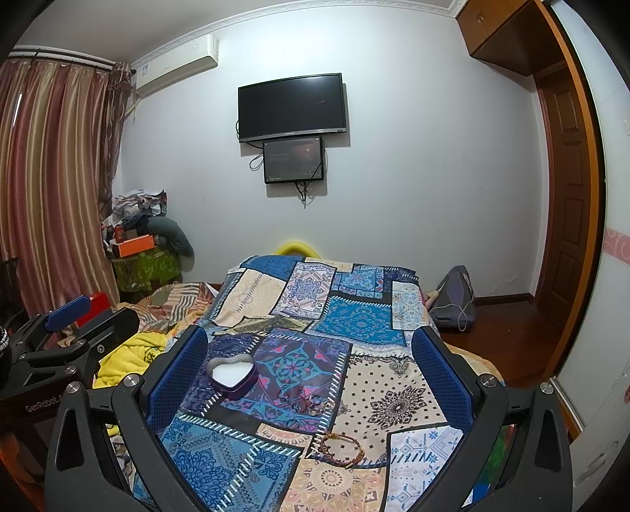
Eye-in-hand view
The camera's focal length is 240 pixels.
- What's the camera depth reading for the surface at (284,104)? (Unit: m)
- About 1.4 m.
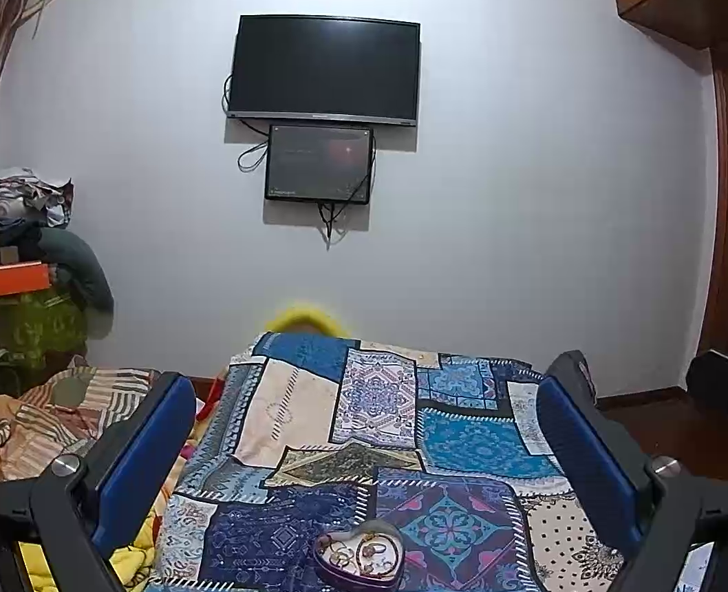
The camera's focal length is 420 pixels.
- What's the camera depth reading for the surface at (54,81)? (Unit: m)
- About 1.4 m.
